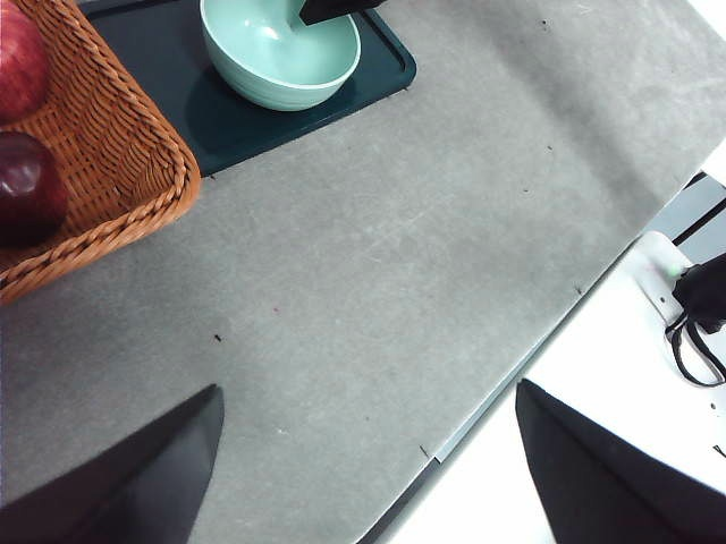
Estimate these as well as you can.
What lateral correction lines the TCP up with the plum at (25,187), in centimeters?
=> left by 18.2 cm
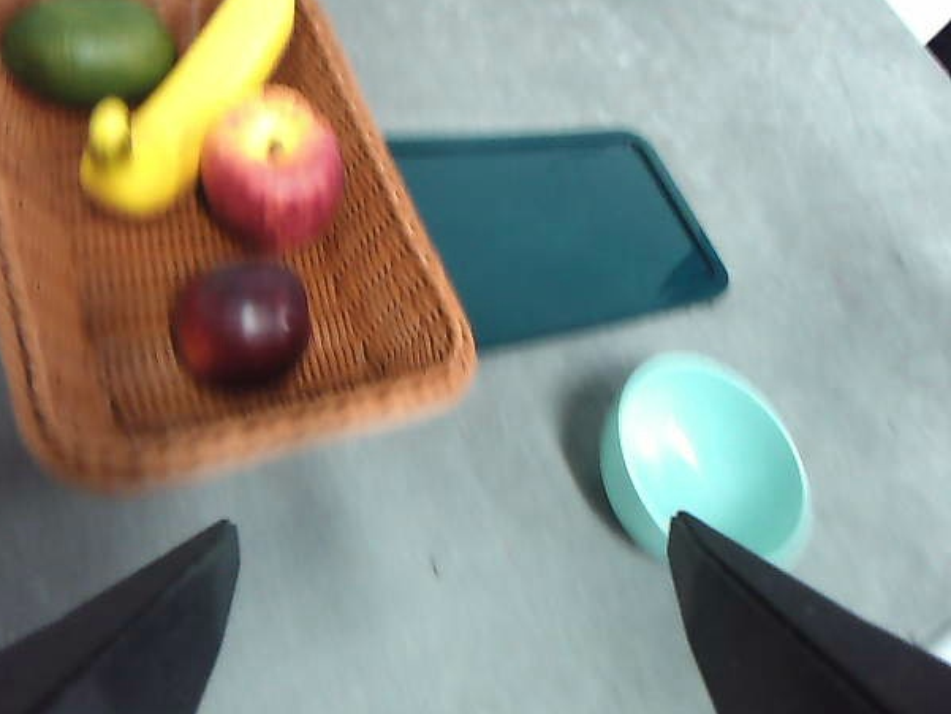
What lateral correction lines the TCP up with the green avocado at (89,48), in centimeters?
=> left by 18.8 cm
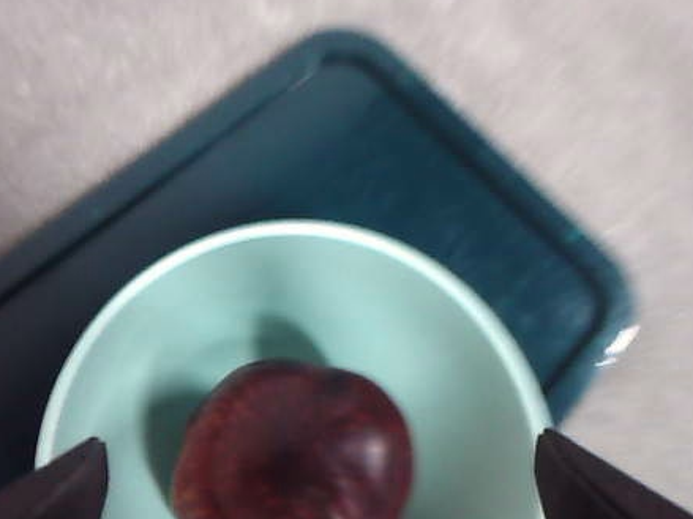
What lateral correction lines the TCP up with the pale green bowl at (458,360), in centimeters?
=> right by 3.8 cm
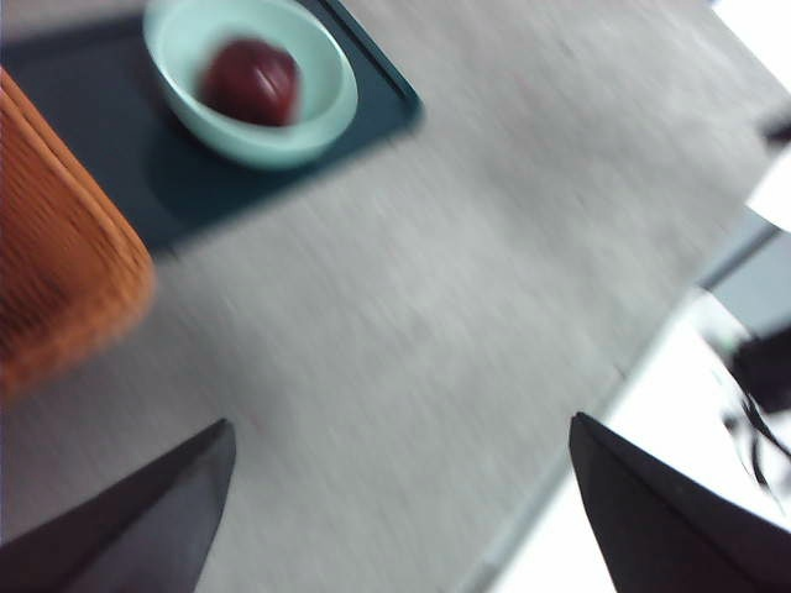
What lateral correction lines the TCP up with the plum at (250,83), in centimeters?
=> left by 9.7 cm
